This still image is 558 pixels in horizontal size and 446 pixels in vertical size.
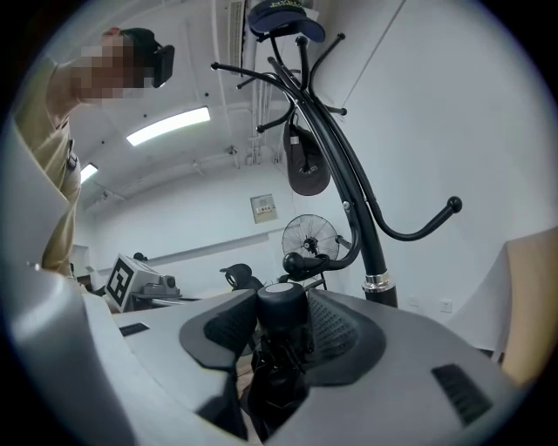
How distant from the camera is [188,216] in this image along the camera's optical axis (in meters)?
2.38

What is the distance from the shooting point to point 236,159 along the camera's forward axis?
2563 millimetres

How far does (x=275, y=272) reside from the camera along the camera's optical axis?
8.069 feet

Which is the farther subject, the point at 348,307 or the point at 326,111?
the point at 326,111

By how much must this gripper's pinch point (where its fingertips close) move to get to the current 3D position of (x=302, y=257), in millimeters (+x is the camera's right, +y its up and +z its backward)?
(28, 20, -21)

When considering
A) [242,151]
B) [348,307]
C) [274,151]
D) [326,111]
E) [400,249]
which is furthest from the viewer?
[274,151]

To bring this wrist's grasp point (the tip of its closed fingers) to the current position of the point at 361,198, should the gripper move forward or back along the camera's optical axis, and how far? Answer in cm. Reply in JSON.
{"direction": "forward", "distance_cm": 6.8}

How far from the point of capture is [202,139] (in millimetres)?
1903

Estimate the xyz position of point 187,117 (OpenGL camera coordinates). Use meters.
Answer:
(-1.218, 1.385, -1.199)

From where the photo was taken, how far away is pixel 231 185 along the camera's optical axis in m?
2.69

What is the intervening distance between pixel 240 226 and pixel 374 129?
2.47 meters

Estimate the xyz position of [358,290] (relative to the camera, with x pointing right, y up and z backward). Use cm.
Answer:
(95.0, -81.6, -138.8)

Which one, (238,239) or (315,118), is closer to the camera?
(315,118)

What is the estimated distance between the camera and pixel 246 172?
9.277 ft

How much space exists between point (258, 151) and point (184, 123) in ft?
5.18

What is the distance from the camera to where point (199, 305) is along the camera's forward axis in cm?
6.1

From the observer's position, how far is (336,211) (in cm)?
157.7

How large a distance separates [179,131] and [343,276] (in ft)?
11.13

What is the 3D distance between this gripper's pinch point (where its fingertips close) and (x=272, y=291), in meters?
0.007

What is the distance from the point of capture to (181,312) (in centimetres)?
5.0

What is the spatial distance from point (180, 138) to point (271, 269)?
291.7cm

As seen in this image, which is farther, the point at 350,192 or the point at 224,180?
the point at 224,180

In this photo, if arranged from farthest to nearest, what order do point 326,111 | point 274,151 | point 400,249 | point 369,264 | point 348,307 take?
point 274,151 → point 400,249 → point 326,111 → point 369,264 → point 348,307

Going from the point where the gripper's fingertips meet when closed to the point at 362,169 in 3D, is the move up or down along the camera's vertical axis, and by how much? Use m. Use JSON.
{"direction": "up", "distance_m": 0.139}

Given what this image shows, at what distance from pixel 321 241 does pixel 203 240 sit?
2.14 meters

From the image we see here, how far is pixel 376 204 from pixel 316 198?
188.0cm

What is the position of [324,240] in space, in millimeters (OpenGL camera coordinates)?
(562, -216, -1659)
